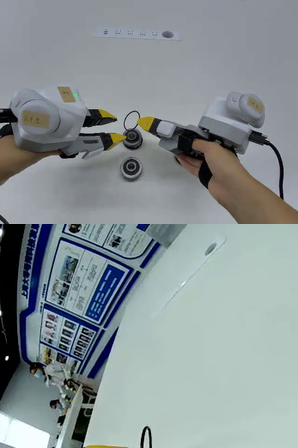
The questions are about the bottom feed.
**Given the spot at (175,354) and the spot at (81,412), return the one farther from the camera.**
The spot at (81,412)

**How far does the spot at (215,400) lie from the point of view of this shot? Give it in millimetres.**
Around 167 mm

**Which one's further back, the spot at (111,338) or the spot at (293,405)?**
The spot at (111,338)

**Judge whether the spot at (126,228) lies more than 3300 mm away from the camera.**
Nope

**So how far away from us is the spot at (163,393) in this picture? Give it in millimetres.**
Around 265 mm

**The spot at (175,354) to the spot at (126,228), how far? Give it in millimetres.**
Around 2033 mm

